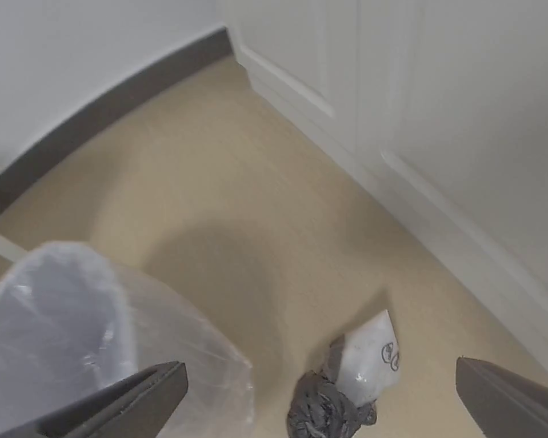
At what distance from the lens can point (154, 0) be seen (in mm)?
594

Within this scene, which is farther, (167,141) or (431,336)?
(167,141)

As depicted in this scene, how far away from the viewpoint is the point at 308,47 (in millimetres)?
352

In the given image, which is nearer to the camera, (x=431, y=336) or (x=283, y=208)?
(x=431, y=336)

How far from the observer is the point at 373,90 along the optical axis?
0.961ft

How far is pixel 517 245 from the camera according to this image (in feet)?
0.741

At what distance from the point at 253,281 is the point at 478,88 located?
392 mm

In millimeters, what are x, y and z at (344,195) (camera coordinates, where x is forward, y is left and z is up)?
(503, -123, 42)

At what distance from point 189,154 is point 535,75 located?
61.5 cm

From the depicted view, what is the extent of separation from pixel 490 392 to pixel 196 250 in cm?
49.0

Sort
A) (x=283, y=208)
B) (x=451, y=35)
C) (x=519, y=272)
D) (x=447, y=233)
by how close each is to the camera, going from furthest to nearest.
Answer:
(x=283, y=208) > (x=447, y=233) > (x=519, y=272) > (x=451, y=35)

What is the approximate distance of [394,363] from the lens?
308 millimetres

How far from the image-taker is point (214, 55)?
781mm

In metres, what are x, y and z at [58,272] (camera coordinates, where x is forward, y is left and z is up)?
(0.265, 0.219, -0.053)

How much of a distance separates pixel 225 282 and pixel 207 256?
61 millimetres

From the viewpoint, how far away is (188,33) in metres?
0.702

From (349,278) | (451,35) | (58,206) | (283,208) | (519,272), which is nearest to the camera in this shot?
(451,35)

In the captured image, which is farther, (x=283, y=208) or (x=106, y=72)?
(x=106, y=72)

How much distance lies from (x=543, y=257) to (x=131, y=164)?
2.487ft

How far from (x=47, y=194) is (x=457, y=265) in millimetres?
933

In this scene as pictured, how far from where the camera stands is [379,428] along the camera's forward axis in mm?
316

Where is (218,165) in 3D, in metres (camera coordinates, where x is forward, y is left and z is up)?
(0.600, 0.114, 0.109)

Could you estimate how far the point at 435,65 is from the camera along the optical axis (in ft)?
0.663
